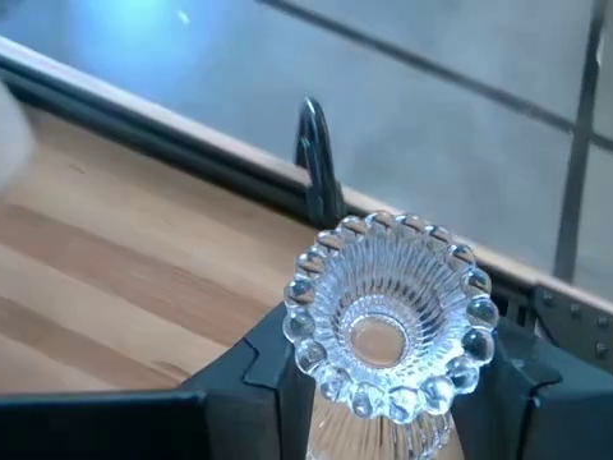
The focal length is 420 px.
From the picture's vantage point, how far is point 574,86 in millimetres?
1722

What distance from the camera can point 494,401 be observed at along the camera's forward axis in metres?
0.07

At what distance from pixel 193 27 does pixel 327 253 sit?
176.4 centimetres

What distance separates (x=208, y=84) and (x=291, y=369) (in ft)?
5.08

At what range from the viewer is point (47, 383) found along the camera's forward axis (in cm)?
23.2

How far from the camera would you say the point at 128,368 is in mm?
240

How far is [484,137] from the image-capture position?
1.52 metres

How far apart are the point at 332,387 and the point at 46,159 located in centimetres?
29.7

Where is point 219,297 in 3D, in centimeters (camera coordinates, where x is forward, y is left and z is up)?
(26.3, 5.4, -4.2)

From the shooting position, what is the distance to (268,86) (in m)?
1.51

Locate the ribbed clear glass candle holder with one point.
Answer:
(388,332)

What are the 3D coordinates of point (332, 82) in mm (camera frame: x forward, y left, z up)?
(1557, -102, 558)

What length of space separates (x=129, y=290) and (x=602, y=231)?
1.60 meters

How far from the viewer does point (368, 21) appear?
1.74m

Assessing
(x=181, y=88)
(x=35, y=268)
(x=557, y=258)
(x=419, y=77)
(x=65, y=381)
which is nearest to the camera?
(x=65, y=381)

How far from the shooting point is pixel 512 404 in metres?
0.06

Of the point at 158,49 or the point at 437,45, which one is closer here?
the point at 158,49

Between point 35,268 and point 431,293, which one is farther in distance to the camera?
point 35,268
